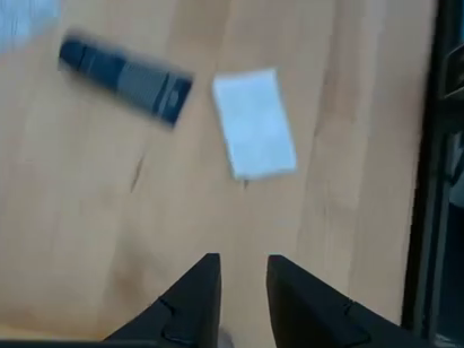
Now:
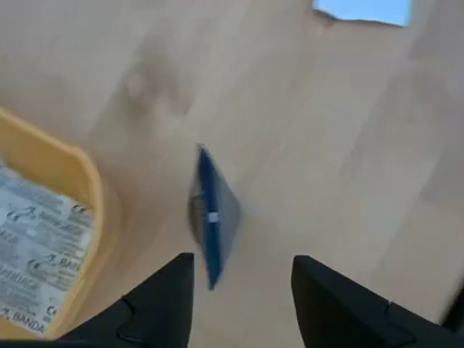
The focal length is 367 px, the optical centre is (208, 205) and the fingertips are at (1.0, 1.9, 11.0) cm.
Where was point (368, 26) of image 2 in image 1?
[272, 178]
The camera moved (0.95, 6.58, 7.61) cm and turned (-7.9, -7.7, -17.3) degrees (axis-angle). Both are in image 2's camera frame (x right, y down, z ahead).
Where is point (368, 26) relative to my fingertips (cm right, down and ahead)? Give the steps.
In image 1: (272, 178)
Lens distortion: small
With the camera's turn undone = (272, 178) rotated by (7.9, 7.7, 17.3) degrees = (339, 154)
Shift in y = 154 − 26 = 128 px
Pixels from centre = 154 − 205 = -51 px
Depth = (focal length × move down − pixels from centre × move ahead) / shift = (367 × 6.58 − (-51) × 7.61) / 128 = (2414.86 − (-388.11)) / 128 = 2802.97 / 128 = 21.9 cm
Right of the camera ≈ 9.7 cm
Down from the camera ≈ -10.8 cm
Offset = (right, down, depth) − fingertips = (9.7, -10.8, 21.9) − (1.0, 1.9, 11.0) = (8.7, -12.7, 10.9) cm
Would closing now pinch that exact spot? no
